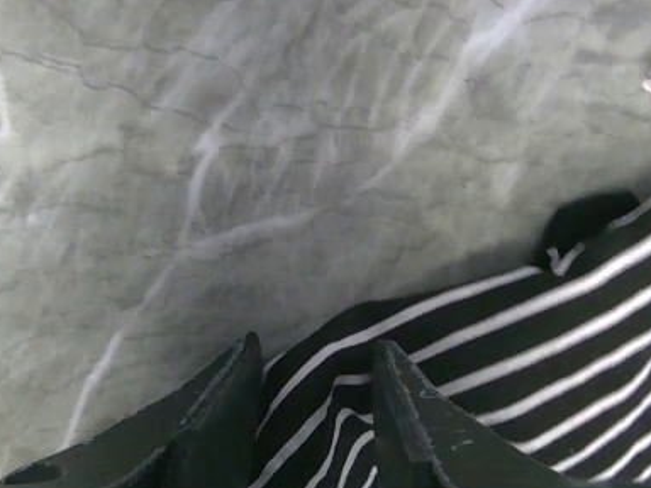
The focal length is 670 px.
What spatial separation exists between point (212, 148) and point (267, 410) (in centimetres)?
6.3

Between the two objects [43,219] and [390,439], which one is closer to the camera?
[390,439]

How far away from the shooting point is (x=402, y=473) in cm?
8.6

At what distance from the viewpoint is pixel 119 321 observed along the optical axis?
139mm

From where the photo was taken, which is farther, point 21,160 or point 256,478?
point 256,478

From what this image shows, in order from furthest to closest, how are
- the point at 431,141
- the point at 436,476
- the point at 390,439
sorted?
the point at 431,141 → the point at 390,439 → the point at 436,476

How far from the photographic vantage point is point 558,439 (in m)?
0.171

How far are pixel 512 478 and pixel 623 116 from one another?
11.9cm

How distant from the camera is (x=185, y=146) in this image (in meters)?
0.131

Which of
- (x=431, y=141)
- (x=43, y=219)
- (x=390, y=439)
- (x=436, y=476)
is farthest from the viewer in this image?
(x=431, y=141)

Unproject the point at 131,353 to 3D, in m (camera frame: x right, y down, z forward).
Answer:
(-0.042, 0.024, 0.142)

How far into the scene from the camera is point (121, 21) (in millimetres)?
119

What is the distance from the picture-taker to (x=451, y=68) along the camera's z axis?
143 millimetres

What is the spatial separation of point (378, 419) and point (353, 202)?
0.047 meters

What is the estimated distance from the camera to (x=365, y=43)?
0.443 feet

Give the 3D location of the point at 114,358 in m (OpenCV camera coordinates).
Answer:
(-0.045, 0.025, 0.142)

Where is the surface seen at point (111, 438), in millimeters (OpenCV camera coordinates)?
(-29, 26, 89)

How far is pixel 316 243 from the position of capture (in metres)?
0.148

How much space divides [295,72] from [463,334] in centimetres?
7.3

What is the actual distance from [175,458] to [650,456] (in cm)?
16.4

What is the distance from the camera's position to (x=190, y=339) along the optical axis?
0.479ft

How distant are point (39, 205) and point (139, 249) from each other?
0.020 m
